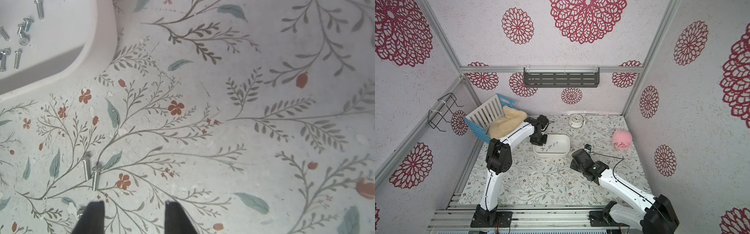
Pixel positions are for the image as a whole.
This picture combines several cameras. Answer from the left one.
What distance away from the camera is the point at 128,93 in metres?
0.227

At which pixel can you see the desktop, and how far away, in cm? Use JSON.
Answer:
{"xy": [265, 135], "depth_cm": 20.8}

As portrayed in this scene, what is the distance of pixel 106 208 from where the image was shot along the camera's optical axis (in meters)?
0.232

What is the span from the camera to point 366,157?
19.8cm

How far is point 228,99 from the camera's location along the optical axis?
211 millimetres

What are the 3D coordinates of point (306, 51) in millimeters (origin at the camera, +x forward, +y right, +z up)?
(202, 90, 51)

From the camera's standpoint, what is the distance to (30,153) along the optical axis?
24.9 cm

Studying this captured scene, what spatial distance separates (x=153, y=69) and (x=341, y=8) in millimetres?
155

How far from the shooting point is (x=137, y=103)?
225mm

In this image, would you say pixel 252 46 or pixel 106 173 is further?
pixel 106 173

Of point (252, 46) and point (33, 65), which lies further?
point (33, 65)

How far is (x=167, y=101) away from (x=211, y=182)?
0.078m

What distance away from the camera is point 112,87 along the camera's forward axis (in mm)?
230

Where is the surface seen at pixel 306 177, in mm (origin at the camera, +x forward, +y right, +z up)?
(204, 86, -41)

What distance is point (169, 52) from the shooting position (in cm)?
21.9

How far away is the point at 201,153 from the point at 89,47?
13.1 centimetres

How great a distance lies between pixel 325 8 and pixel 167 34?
12.7 cm

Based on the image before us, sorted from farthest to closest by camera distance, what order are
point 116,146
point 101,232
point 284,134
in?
1. point 116,146
2. point 284,134
3. point 101,232
